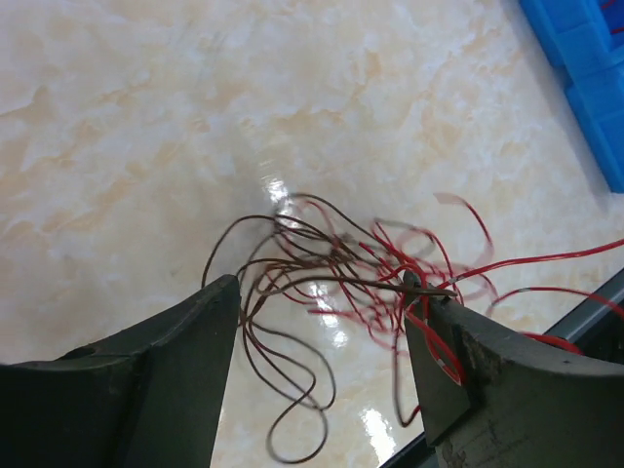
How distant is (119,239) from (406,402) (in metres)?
0.234

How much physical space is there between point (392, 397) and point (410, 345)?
0.574ft

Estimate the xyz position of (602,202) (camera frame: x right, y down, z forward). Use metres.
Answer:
(0.298, -0.034, 0.394)

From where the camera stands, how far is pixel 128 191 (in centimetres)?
21.3

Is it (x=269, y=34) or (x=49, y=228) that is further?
(x=269, y=34)

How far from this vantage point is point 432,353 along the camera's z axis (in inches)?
4.28

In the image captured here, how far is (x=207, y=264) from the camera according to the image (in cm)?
23.1

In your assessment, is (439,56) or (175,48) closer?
(175,48)

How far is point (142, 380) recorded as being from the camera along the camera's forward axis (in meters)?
0.071

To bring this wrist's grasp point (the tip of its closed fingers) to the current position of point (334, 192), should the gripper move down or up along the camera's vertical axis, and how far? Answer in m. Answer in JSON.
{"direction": "up", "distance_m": 0.048}

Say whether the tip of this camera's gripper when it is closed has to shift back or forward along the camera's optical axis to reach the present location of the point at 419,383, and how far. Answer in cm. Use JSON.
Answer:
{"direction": "back", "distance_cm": 2.6}

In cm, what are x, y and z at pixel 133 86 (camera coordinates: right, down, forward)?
(-10.4, -8.4, 21.4)

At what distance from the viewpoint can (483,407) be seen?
7.5cm

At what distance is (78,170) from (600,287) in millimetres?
474

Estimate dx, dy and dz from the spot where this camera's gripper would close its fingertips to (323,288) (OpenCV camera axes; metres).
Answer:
(0.003, 0.018, 0.114)

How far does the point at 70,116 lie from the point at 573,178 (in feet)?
1.389

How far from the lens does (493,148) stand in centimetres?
32.9

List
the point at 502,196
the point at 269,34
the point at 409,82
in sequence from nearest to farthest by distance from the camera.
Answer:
the point at 269,34 < the point at 409,82 < the point at 502,196

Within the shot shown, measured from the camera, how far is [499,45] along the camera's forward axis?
33.2 centimetres

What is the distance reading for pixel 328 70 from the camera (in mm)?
263

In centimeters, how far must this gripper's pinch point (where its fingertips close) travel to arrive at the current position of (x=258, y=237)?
10.4

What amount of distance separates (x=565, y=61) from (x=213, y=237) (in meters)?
0.338

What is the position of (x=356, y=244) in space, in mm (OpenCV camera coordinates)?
(28, 7, 273)

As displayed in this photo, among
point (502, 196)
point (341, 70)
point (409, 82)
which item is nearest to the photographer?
point (341, 70)

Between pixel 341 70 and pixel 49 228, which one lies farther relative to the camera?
pixel 341 70

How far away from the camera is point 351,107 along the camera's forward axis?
0.271 metres

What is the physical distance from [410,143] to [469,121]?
0.214ft
